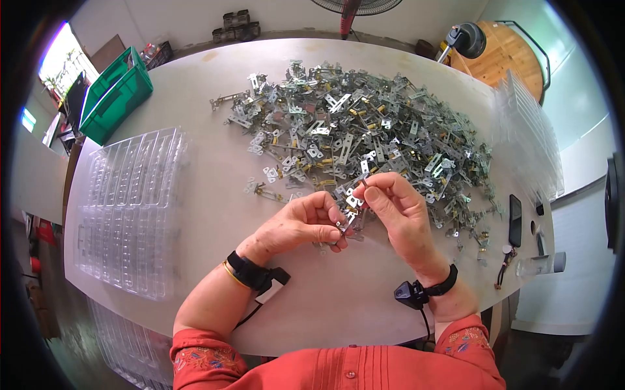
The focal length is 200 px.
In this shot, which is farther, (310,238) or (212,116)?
(212,116)

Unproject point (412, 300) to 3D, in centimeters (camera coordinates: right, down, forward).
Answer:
(15.9, 16.2, 27.4)

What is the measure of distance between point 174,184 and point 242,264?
0.210 meters

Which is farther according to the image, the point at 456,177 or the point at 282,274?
the point at 456,177

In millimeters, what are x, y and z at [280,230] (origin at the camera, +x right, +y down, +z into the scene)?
(-50, 39, 276)

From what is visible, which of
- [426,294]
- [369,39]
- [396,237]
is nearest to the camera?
[396,237]

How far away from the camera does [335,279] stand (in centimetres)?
33.7

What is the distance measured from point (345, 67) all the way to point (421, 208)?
19.77 inches

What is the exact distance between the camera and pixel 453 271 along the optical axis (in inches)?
10.00

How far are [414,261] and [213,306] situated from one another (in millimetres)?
303

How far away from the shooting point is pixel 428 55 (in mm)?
1935

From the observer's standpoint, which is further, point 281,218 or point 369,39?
point 369,39

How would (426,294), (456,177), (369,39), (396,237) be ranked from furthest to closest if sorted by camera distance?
1. (369,39)
2. (456,177)
3. (426,294)
4. (396,237)

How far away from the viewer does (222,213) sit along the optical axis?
36.8 centimetres

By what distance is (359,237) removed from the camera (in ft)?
1.198

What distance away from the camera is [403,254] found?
23.1 cm

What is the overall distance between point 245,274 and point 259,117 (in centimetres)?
33.2

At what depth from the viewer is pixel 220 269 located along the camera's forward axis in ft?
0.920

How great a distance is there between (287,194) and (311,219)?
3.71 inches

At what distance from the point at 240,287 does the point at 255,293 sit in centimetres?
3.1

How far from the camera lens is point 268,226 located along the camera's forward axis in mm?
290

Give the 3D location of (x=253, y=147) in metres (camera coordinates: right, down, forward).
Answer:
(-0.125, -0.111, 0.379)

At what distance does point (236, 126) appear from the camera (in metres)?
0.416
